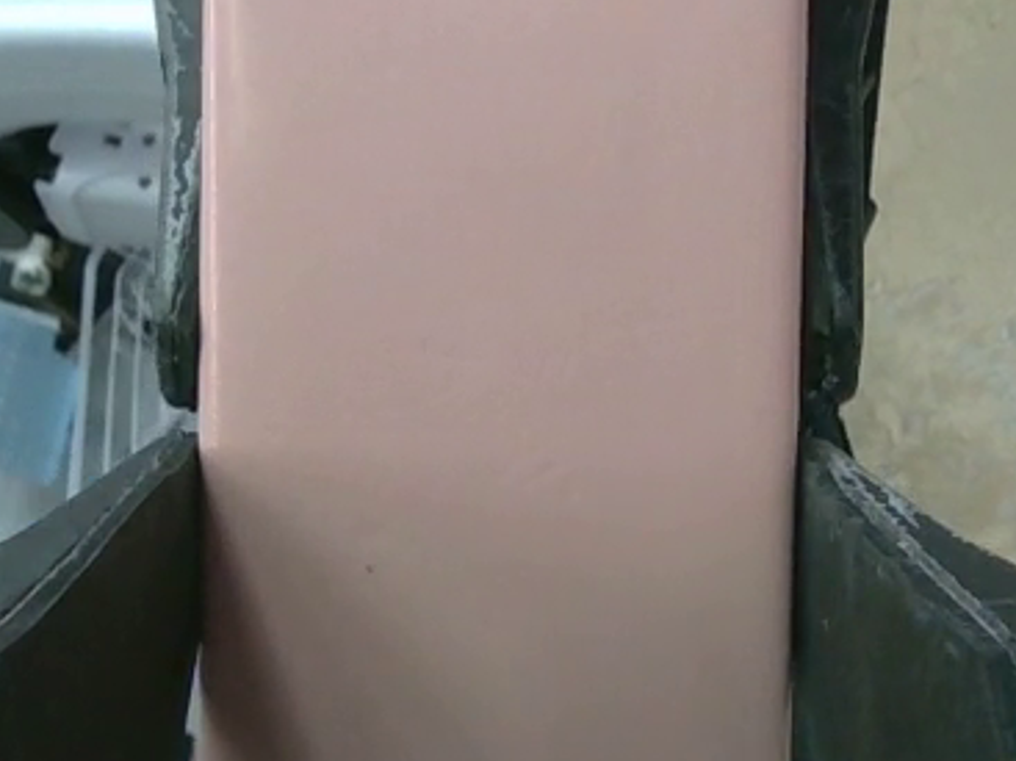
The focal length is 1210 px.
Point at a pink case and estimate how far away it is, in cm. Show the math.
Pixel: (508, 20)
Endpoints: (202, 330), (794, 341)
Size in the image = √((794 - 202)² + (341 - 330)²) = 592 px
True size ≈ 6.1 cm
Depth = focal length · true size / size in the image = 1210 · 6.1 / 592 = 12.5 cm
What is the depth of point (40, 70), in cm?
40.4
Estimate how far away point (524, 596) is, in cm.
12.2
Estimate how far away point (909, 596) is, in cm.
9.5
